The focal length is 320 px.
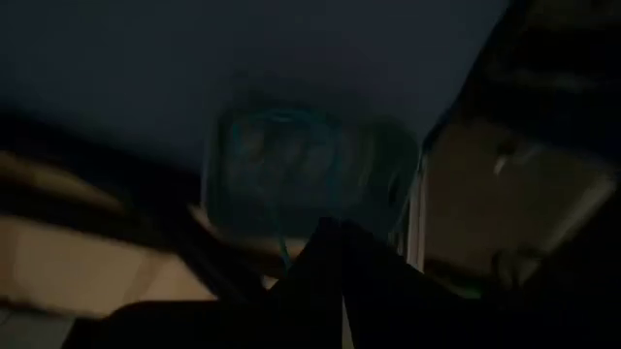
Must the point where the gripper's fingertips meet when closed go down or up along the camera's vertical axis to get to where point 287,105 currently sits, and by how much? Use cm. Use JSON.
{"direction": "up", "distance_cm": 7.8}

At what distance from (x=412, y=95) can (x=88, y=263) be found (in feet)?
1.091

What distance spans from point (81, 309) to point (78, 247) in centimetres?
7.9

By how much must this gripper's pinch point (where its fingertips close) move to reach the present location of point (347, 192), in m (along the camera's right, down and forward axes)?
(0.021, -0.006, 0.173)

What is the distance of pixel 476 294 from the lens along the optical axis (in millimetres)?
402

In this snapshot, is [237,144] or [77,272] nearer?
[237,144]

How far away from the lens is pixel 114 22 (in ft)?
0.673

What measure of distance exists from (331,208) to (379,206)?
1.73 inches

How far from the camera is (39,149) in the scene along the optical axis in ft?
0.715

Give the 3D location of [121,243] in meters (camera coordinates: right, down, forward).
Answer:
(-0.176, 0.061, 0.288)

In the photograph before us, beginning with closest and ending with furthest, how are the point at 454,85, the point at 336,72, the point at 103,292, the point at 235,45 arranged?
the point at 235,45, the point at 336,72, the point at 454,85, the point at 103,292

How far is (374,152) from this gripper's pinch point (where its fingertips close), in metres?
0.166

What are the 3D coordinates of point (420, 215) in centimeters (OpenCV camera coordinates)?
(9.6, 3.4, 28.0)

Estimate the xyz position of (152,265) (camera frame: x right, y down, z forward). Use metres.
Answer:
(-0.158, 0.086, 0.307)

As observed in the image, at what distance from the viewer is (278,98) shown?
25.1 centimetres

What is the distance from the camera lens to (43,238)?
26.7 centimetres

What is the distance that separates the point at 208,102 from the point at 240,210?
87 millimetres

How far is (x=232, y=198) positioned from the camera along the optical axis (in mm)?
251

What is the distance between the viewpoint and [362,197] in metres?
0.286

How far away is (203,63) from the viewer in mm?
228

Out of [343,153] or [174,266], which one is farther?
[174,266]

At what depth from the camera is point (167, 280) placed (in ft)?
1.045

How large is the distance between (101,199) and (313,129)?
0.626 ft

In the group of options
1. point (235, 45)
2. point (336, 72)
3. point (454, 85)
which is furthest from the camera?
point (454, 85)

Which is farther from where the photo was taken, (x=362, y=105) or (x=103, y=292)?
(x=103, y=292)

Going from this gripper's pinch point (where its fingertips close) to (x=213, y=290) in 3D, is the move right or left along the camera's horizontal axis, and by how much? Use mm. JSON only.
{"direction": "left", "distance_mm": 73}

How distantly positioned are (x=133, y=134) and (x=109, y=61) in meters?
0.052
